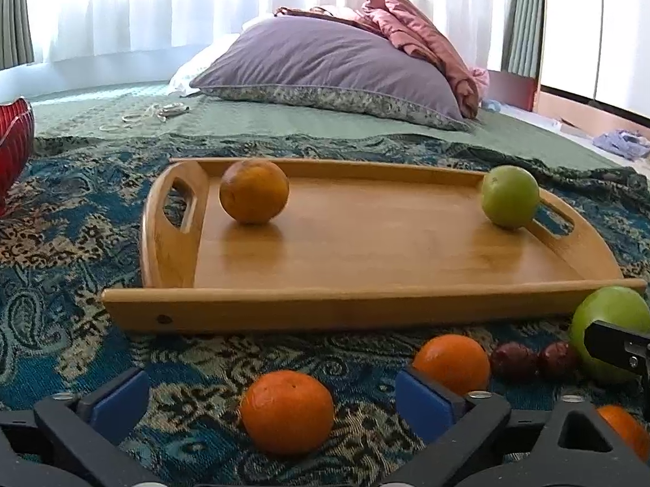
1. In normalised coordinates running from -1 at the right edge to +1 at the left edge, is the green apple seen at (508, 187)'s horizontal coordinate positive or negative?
negative
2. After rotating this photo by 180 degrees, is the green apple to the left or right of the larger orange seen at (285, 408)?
left
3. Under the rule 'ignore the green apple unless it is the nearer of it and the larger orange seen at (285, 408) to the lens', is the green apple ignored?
yes
